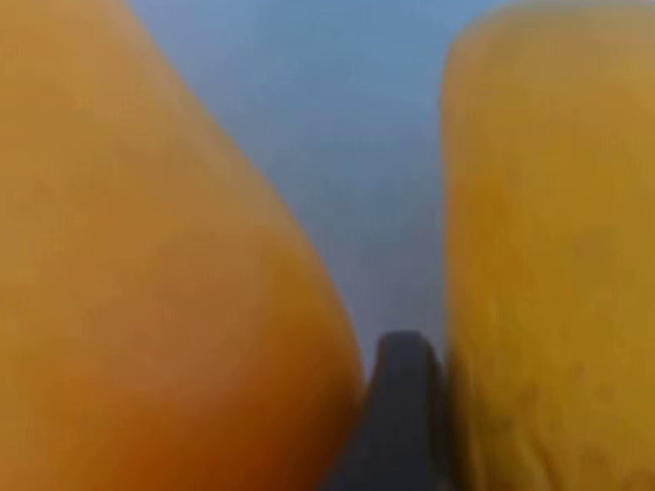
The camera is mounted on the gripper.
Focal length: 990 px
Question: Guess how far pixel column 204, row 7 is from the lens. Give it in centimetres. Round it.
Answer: Close to 16 centimetres.

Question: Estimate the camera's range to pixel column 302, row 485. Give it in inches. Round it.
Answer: Around 4 inches.

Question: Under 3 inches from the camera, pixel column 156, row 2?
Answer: No

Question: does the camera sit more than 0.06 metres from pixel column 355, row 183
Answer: Yes

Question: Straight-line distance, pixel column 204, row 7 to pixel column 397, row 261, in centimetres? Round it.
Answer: 5 centimetres or so.

